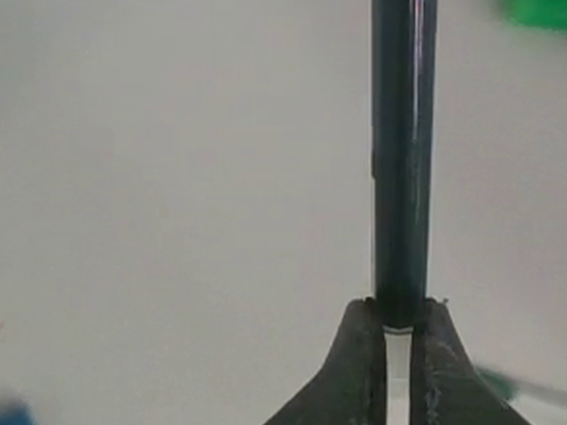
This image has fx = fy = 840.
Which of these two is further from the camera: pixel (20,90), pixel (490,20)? Pixel (490,20)
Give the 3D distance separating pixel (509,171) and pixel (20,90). About 19.1 cm
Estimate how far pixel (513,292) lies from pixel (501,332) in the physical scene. About 1.8 cm
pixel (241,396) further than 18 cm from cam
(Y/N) Y
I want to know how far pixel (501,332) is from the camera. About 33.8 cm
